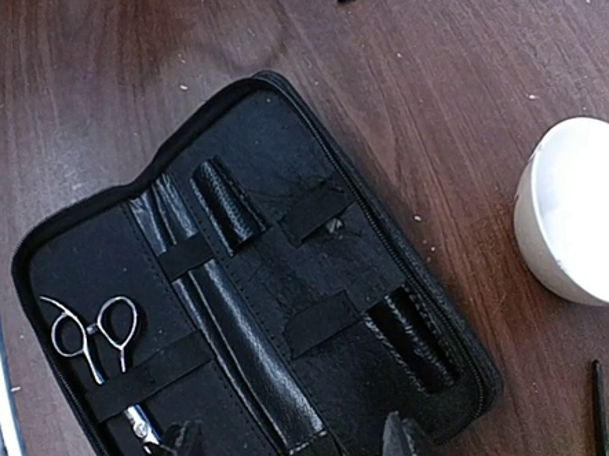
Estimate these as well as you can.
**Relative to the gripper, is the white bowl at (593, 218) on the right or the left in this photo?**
right

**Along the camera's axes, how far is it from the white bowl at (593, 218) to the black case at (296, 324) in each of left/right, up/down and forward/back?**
left 205mm / down 49mm / back 45mm

